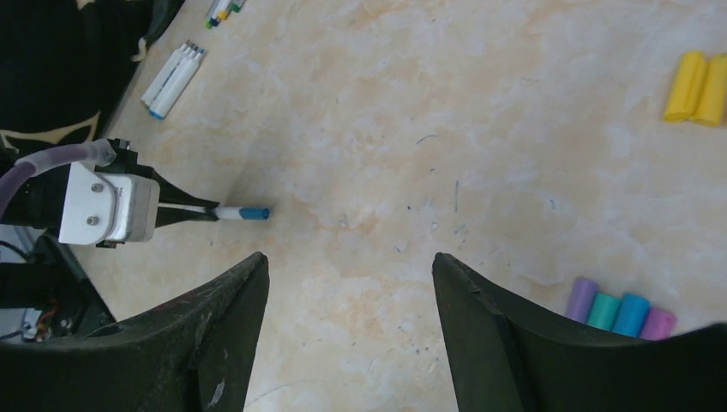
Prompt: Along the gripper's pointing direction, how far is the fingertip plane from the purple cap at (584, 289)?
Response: approximately 2.5 cm

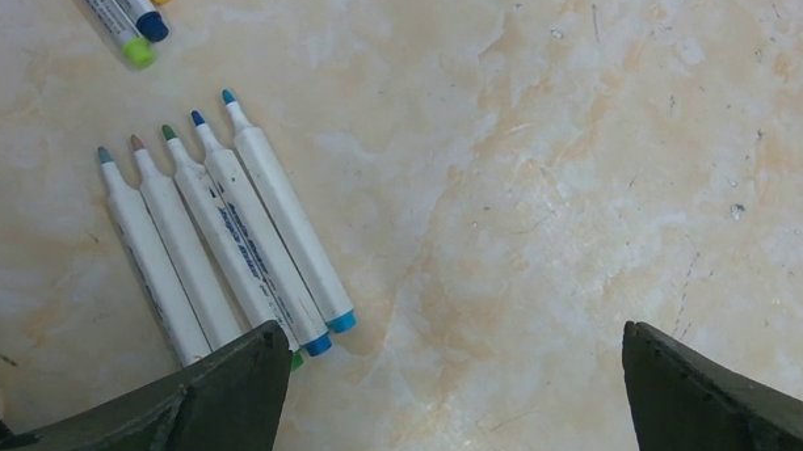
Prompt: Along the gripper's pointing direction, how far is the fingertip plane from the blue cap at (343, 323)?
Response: approximately 5.3 cm

